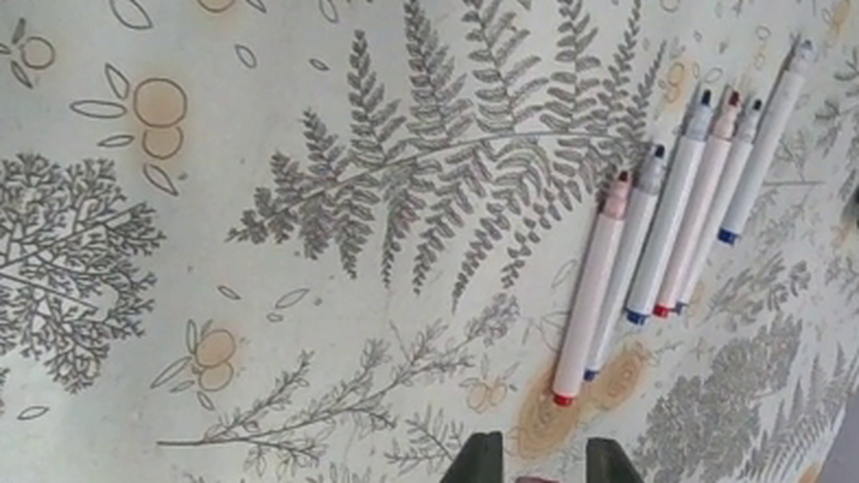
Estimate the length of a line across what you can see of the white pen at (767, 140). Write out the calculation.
Actual span ~ 8.5 cm
Opposite edges: (727, 243), (807, 40)
Span in pixels = sqrt((807 - 727)**2 + (243 - 40)**2) = 218 px
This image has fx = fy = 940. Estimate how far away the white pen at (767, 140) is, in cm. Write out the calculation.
Depth = focal length * actual span / span in pixels = 940 * 8.5 / 218 = 36.7 cm
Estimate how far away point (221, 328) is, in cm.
21.6
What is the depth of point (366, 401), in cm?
26.5
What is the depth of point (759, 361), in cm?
48.9
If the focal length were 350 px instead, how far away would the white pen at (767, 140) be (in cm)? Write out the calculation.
Depth = focal length * actual span / span in pixels = 350 * 8.5 / 218 = 13.6 cm
